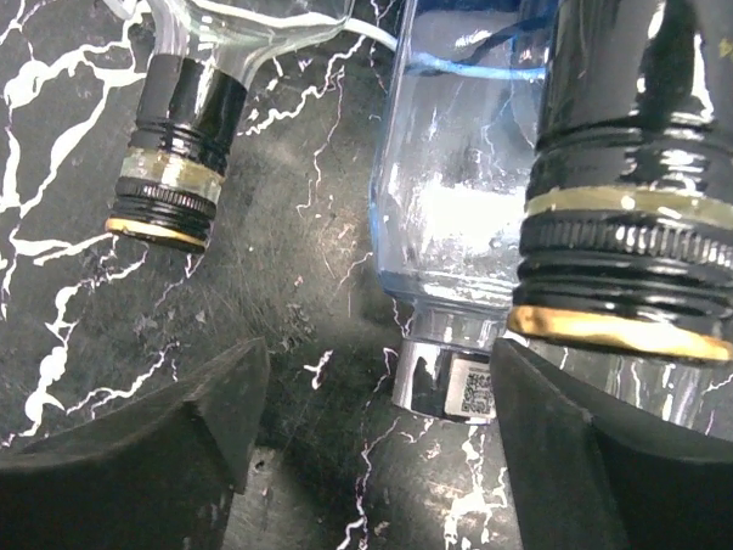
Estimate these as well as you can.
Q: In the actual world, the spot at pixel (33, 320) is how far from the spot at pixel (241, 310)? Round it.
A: 8 cm.
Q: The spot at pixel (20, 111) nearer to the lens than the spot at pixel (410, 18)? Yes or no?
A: No.
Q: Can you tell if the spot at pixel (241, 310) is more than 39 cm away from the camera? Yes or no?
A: No.
